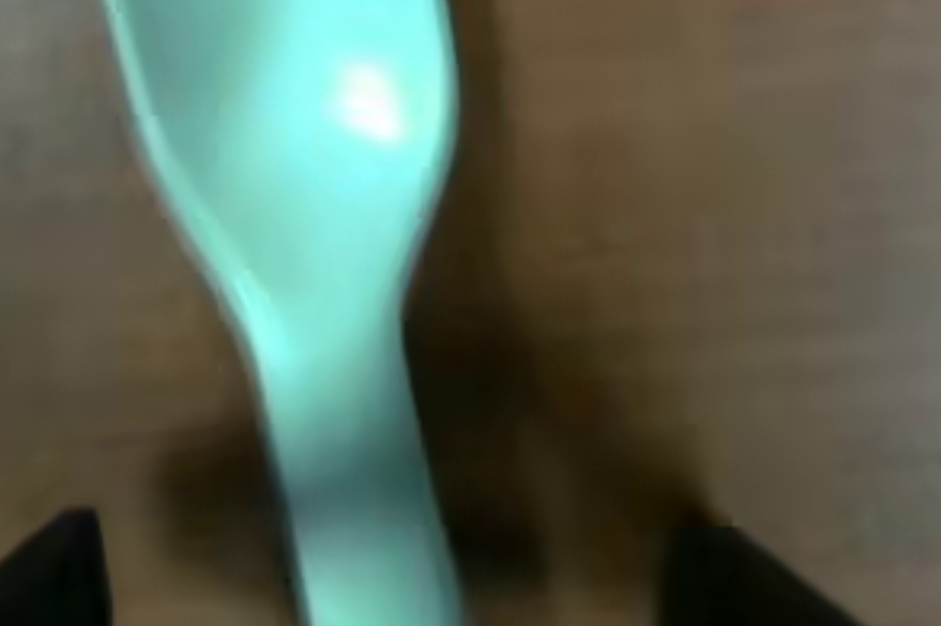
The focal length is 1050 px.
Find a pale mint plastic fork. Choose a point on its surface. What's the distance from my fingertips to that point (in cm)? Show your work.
Where the fingertips would meet: at (412, 558), depth ≈ 9.5 cm
Pale mint plastic fork: at (284, 85), depth ≈ 8.1 cm
Forward = object depth − fingertip depth = 8.1 − 9.5 = -1.4 cm
Right of the fingertips ≈ -1.0 cm
Down from the fingertips ≈ -4.2 cm
Straight-line distance = √(forward² + right² + down²) = √((-1.4)² + (-1.0)² + (-4.2)²) = 4.5 cm
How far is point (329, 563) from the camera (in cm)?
9.4
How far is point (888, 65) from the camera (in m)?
0.081
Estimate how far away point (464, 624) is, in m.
0.100
